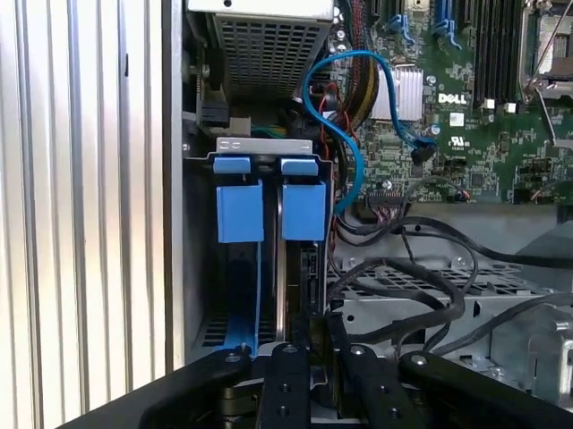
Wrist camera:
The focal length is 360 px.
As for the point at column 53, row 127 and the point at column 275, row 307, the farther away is the point at column 53, row 127.
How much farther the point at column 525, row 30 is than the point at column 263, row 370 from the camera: 21.1 centimetres.
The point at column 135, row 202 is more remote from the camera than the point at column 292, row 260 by 12.6 centimetres.
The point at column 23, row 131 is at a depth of 28.5 centimetres.
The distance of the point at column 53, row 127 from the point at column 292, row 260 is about 24.4 centimetres.
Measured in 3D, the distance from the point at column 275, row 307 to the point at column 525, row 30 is 33.4 centimetres.
